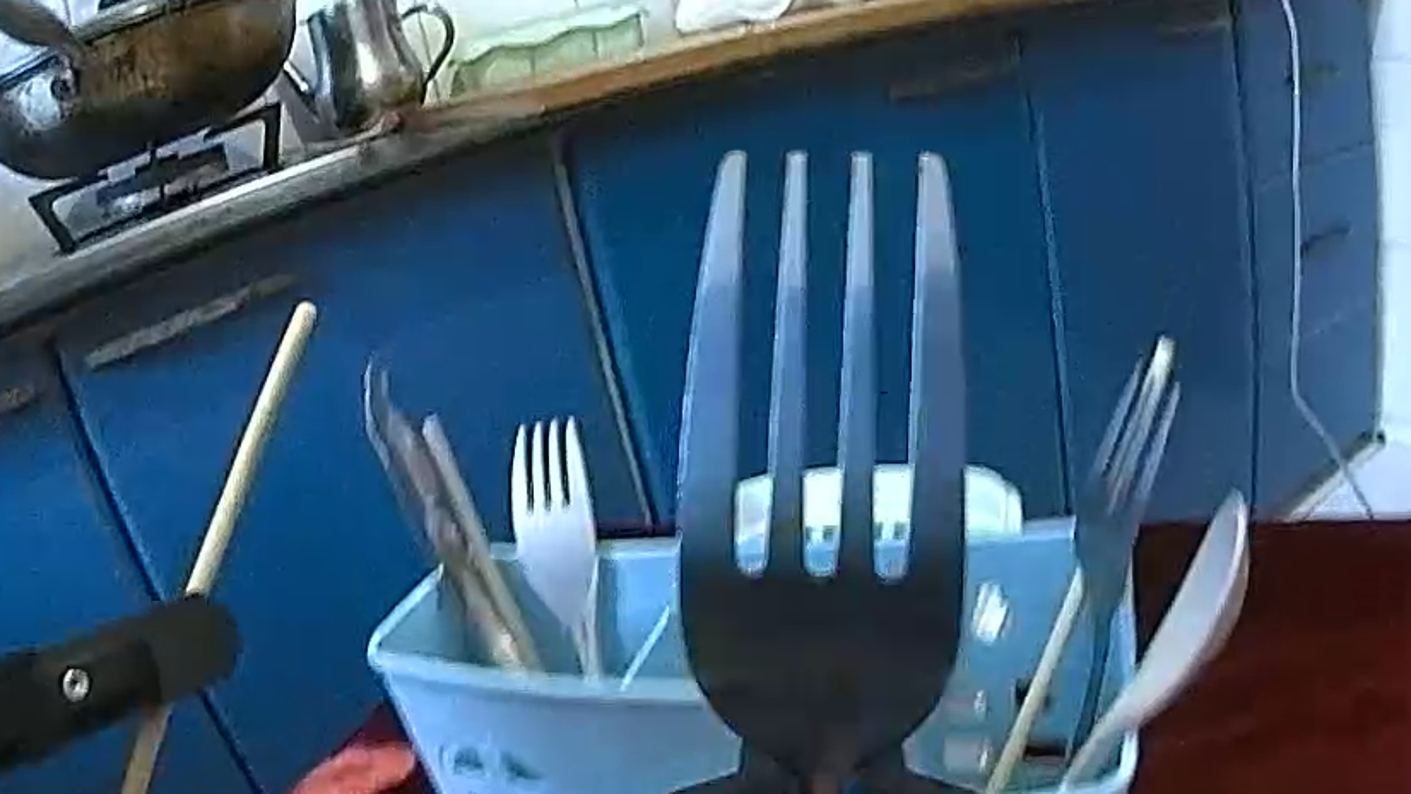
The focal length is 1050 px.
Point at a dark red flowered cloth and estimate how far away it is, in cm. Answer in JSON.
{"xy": [1406, 753], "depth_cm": 32.3}
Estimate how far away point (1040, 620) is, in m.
0.26
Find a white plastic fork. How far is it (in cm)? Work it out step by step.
Position in the image: (554, 514)
Endpoints: (539, 423), (571, 648)
Size in the image = sqrt((571 - 539)^2 + (648 - 423)^2) = 227 px
True size: about 6.7 cm
Depth = focal length * true size / size in the image = 1050 * 6.7 / 227 = 31.0 cm
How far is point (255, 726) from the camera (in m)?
0.68
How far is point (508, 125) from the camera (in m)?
0.67
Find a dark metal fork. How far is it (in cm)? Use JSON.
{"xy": [826, 649], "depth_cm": 9.4}
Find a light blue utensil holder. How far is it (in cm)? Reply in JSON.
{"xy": [534, 753], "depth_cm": 24.5}
